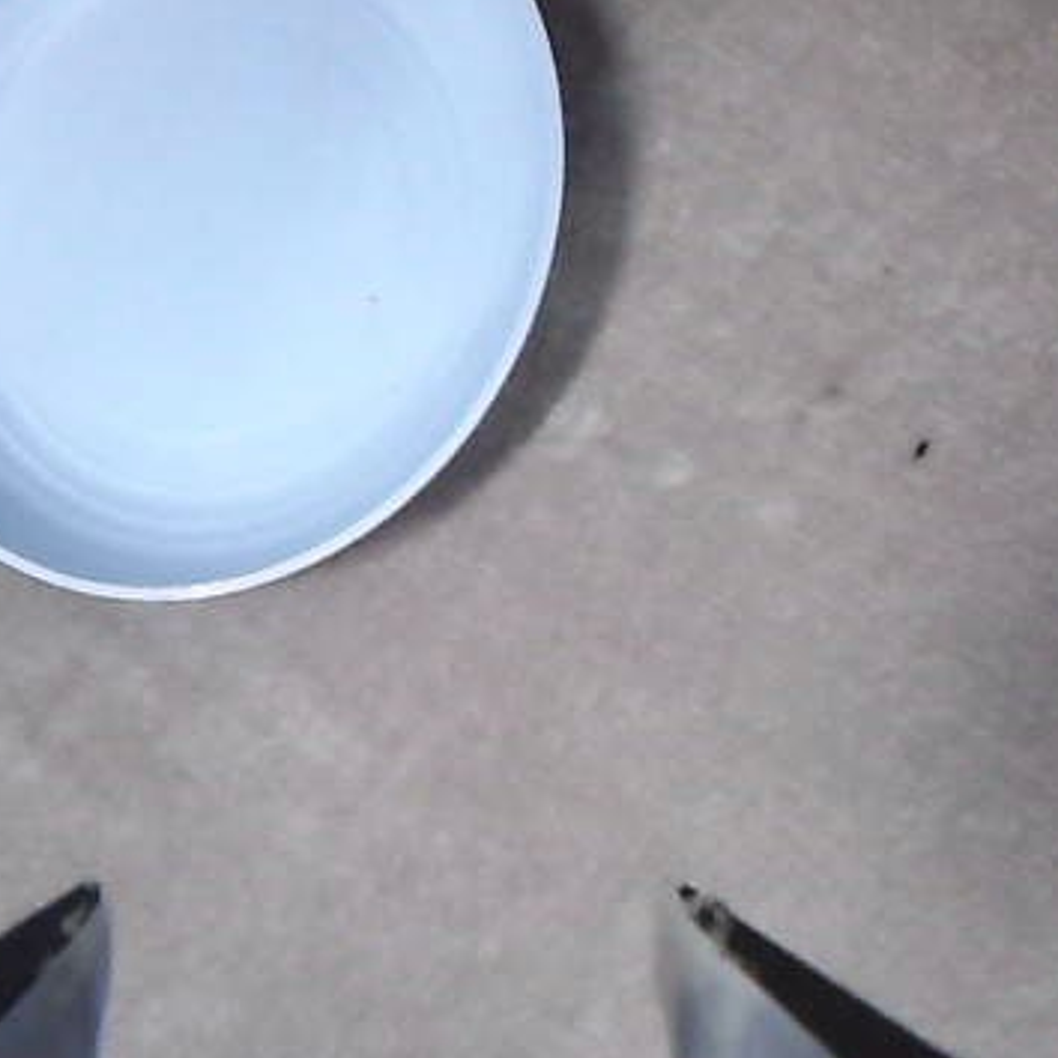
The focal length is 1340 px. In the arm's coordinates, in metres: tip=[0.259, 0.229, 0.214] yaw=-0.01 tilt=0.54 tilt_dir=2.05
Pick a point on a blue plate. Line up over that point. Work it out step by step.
Blue plate: pixel (192, 216)
Spot straight below the gripper: (621, 845)
Gap right in the picture ≈ -0.113 m
Gap up in the picture ≈ 0.165 m
Picture right, in the arm's axes = (cos(yaw), sin(yaw)) = (cos(-0.01), sin(-0.01)) = (1.000, -0.010)
Picture up, in the arm's axes = (-sin(yaw), cos(yaw)) = (0.010, 1.000)
Move = gap right × picture right + gap up × picture up = -0.113 × (1.000, -0.010) + 0.165 × (0.010, 1.000) = (-0.111, 0.166) m
Target = tip + move = (0.259, 0.229) + (-0.111, 0.166) = (0.148, 0.395) m
Distance to move = √((-0.111)² + 0.166²) = 0.200 m
Lined up already (within 0.02 m)? 0.200 ≥ 0.02, so no
